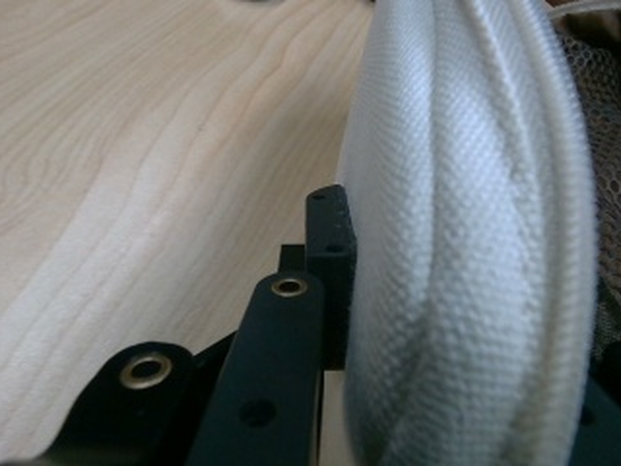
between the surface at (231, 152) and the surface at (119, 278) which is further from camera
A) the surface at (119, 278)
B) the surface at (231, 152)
B) the surface at (231, 152)
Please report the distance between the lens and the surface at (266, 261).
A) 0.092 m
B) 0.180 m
B) 0.180 m
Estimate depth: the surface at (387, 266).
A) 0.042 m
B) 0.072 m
B) 0.072 m
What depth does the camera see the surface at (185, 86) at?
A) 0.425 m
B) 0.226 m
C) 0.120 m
B) 0.226 m
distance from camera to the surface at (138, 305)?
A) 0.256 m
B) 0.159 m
B) 0.159 m
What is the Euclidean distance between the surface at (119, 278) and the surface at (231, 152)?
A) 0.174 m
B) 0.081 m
B) 0.081 m
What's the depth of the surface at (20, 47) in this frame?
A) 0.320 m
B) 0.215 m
B) 0.215 m
